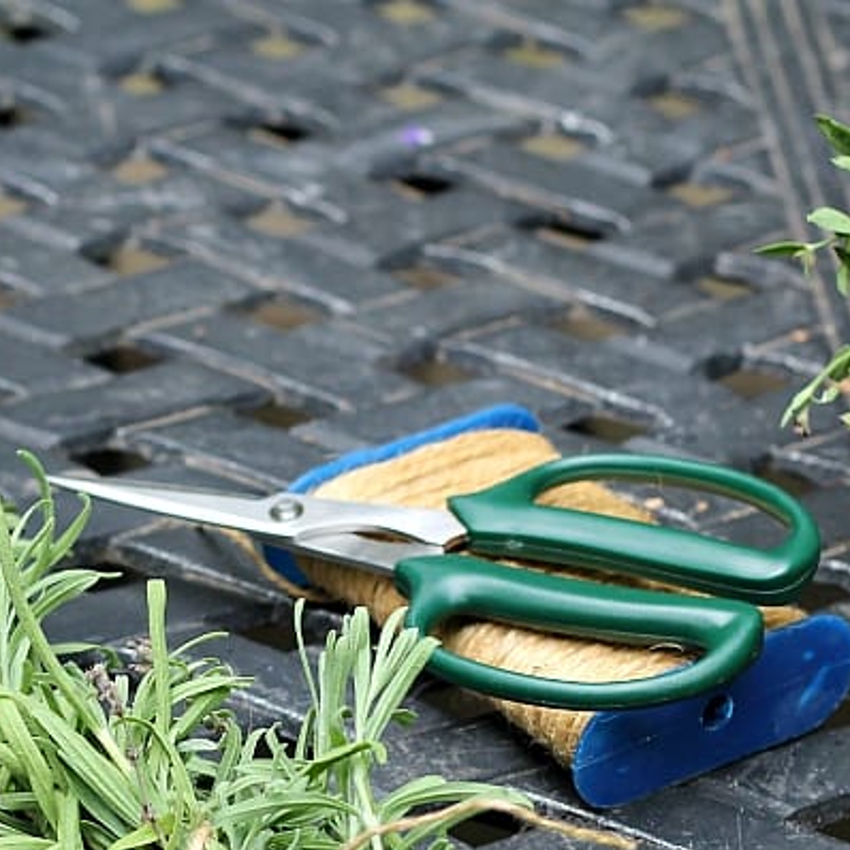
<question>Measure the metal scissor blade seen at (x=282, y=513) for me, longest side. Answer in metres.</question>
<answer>0.093</answer>
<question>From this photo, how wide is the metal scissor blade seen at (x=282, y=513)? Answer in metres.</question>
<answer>0.011</answer>
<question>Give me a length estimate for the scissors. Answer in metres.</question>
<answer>0.159</answer>
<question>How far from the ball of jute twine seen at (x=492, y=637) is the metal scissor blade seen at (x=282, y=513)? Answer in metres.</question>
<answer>0.062</answer>
